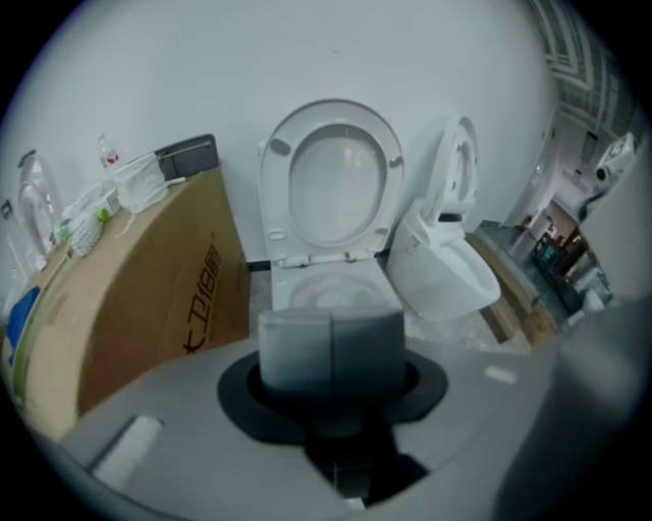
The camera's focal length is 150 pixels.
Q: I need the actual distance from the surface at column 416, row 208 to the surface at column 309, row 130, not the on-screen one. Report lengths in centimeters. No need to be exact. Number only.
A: 68
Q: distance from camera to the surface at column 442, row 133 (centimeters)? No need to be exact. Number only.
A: 55
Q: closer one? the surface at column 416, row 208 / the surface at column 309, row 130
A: surface at column 309, row 130
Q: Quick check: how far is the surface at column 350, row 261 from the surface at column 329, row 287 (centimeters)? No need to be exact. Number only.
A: 12
